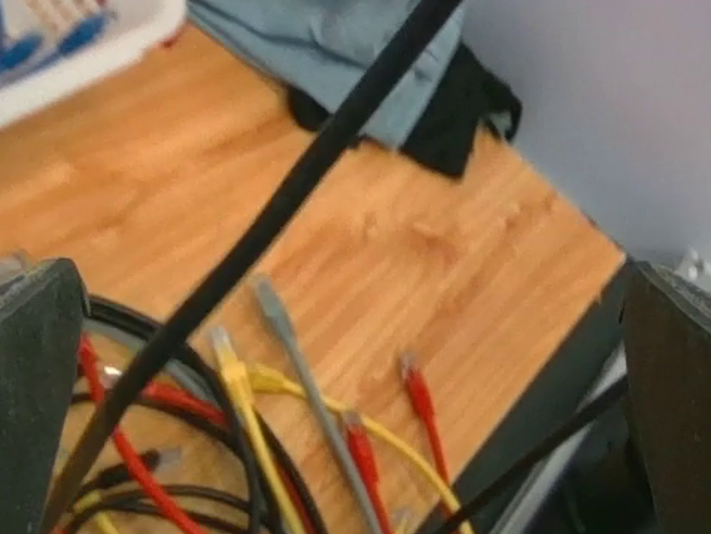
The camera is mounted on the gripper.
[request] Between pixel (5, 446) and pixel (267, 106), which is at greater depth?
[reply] Pixel (267, 106) sits farther back.
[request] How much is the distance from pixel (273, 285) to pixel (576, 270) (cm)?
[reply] That's roughly 27.0 cm.
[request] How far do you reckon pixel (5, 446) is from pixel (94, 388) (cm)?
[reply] I get 38.9 cm.
